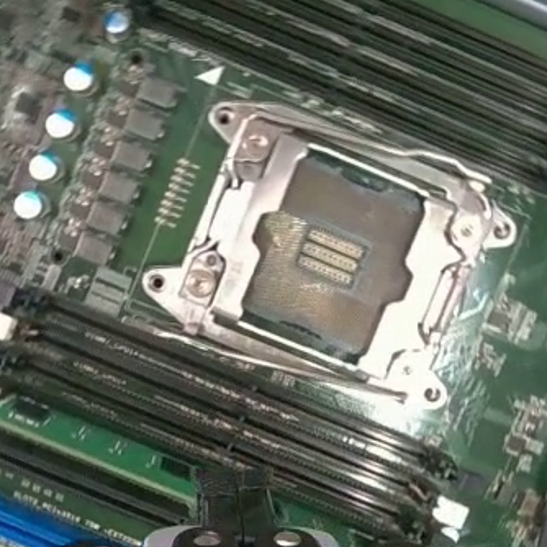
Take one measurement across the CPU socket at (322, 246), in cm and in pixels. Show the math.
Actual span ≈ 8.4 cm
Endpoints: (209, 201), (460, 302)
Span in pixels = sqrt((460 - 209)^2 + (302 - 201)^2) = 271 px
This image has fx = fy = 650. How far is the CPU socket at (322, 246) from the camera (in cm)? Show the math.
Distance = focal length * actual span / span in pixels = 650 * 8.4 / 271 = 20.1 cm
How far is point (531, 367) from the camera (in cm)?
20.5
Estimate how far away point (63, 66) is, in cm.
20.2
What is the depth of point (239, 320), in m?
0.201
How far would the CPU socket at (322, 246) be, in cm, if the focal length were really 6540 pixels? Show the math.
Distance = focal length * actual span / span in pixels = 6540 * 8.4 / 271 = 202.7 cm
